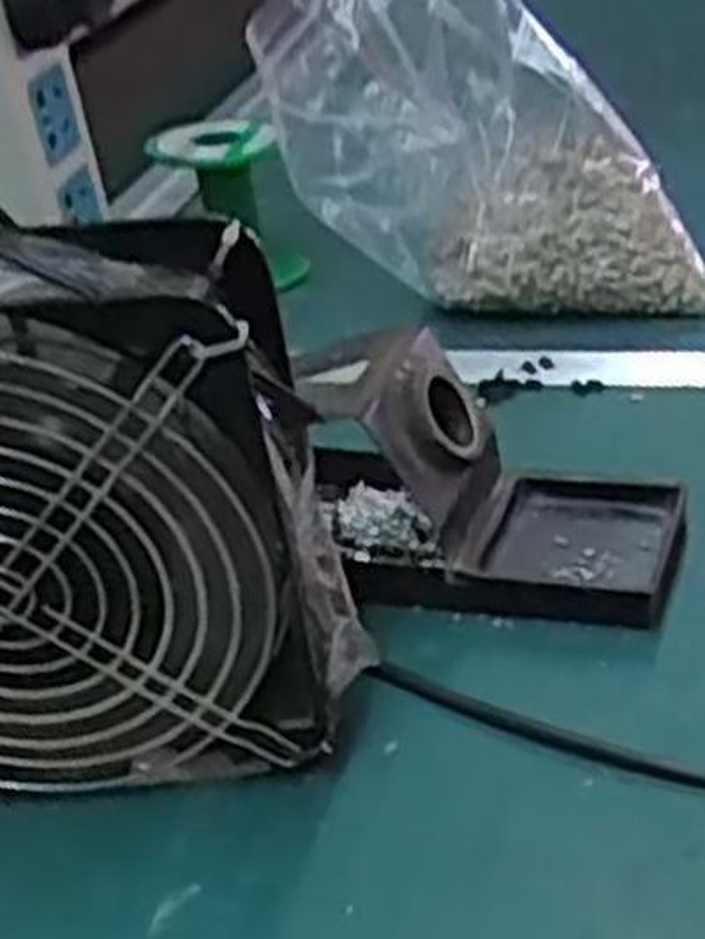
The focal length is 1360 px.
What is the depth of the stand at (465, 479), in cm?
46.5
